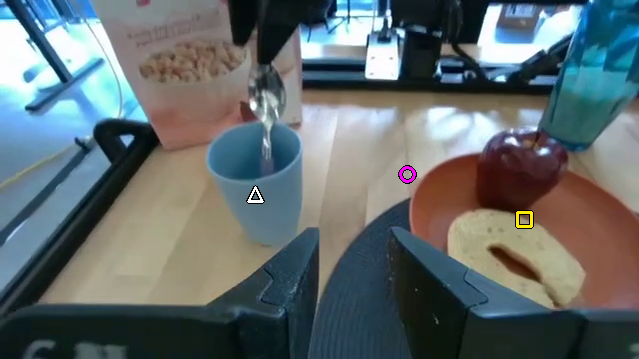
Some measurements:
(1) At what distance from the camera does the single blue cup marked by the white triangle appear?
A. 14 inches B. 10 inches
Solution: B. 10 inches
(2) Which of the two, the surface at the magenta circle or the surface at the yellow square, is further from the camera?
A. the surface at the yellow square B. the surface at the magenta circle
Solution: B. the surface at the magenta circle
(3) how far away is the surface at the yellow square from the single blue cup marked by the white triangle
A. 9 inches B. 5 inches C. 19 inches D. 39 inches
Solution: A. 9 inches
